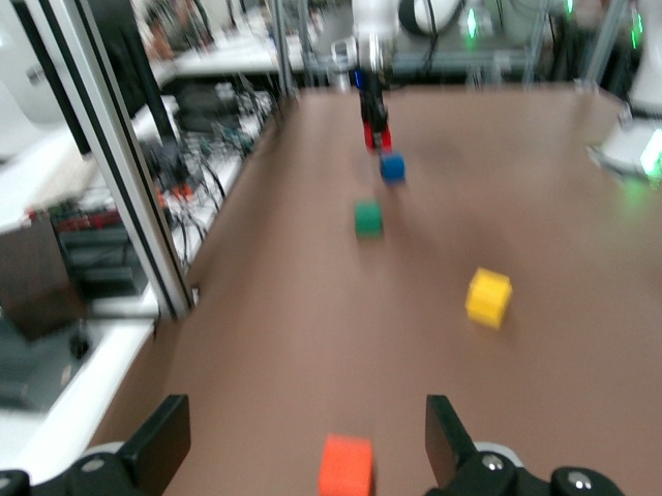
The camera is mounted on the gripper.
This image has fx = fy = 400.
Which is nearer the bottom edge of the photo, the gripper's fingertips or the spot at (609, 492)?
the spot at (609, 492)
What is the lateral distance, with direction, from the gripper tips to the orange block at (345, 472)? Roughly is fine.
right: 2 centimeters
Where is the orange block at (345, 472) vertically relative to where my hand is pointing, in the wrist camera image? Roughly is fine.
down: 18 centimeters
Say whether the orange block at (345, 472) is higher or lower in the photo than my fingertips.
lower
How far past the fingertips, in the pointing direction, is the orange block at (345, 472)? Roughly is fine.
around 22 centimeters
